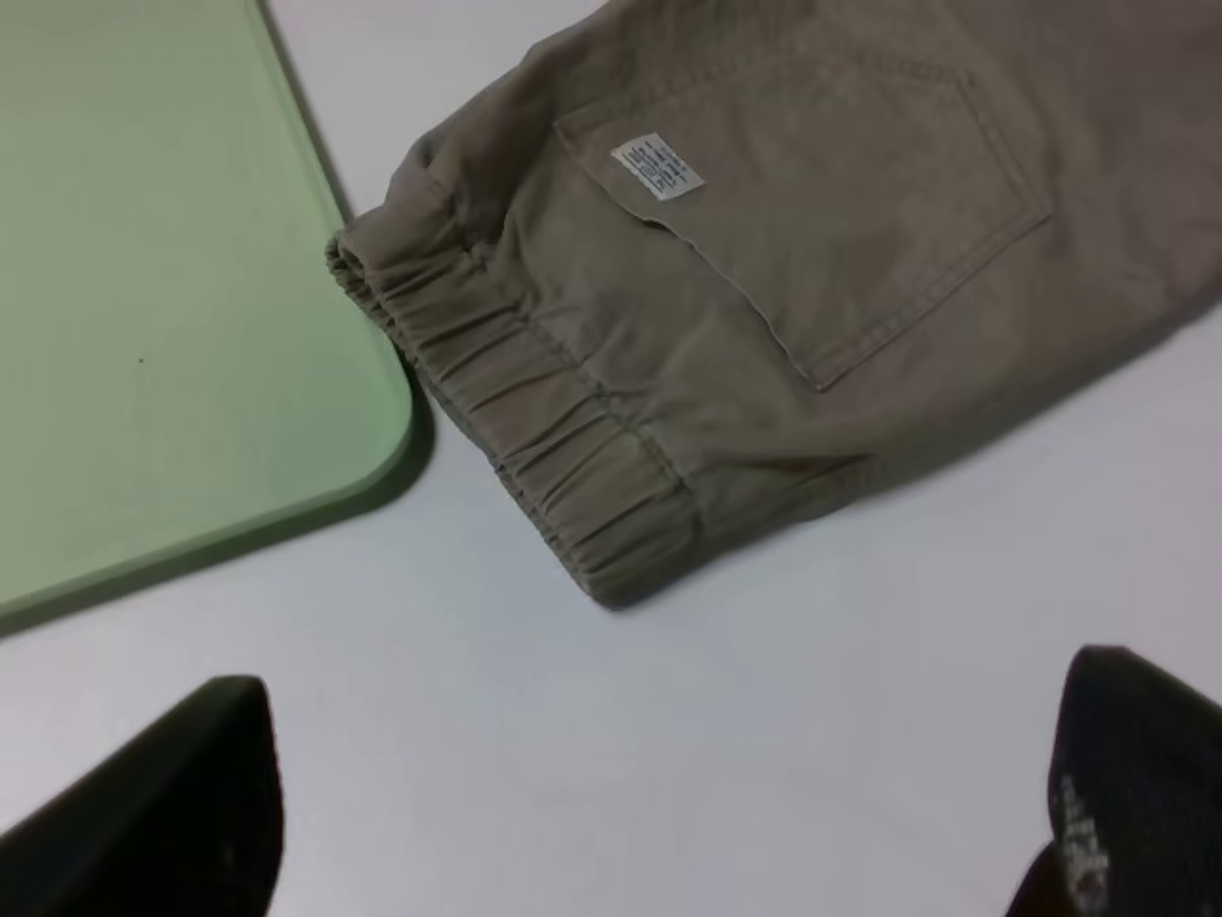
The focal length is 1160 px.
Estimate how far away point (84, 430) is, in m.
0.405
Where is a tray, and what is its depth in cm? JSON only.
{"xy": [153, 287], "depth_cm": 43.8}
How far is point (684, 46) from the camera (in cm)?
47.7
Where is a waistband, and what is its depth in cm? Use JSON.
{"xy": [516, 411], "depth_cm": 38.3}
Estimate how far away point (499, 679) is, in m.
0.362
